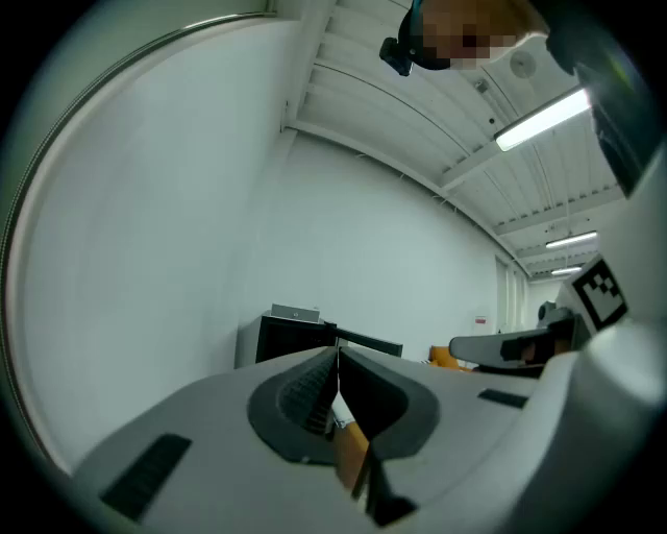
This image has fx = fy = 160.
**Question:** In three-dimensional space, how far apart are the spot at column 235, row 214 and the spot at column 366, row 172?
(A) 9.5 feet
(B) 4.4 feet
**Answer:** (B) 4.4 feet

**Question:** Calculate the distance from the spot at column 326, row 298 to the spot at column 425, row 143.
(A) 11.0 feet
(B) 3.6 feet
(C) 6.3 feet
**Answer:** (C) 6.3 feet

**Question:** Which is the more faraway one, the spot at column 389, row 333 or the spot at column 235, row 214?
(A) the spot at column 235, row 214
(B) the spot at column 389, row 333
**Answer:** (B) the spot at column 389, row 333

**Question:** Estimate the distance between the camera and the spot at column 429, row 239.
(A) 5.4 feet
(B) 2.5 feet
**Answer:** (A) 5.4 feet

**Question:** distance camera the spot at column 326, row 298
(A) 2.4 feet
(B) 3.8 feet
(C) 1.5 feet
**Answer:** (B) 3.8 feet

**Question:** How far away from the viewer does the spot at column 302, row 291 sit?
(A) 2.0 feet
(B) 3.7 feet
**Answer:** (B) 3.7 feet

**Question:** depth from camera for the spot at column 425, row 143
(A) 4.3 feet
(B) 9.3 feet
**Answer:** (A) 4.3 feet

**Question:** How far back from the lens is the spot at column 366, row 172?
(A) 2.3 feet
(B) 22.6 feet
(C) 10.6 feet
(D) 5.0 feet
**Answer:** (D) 5.0 feet

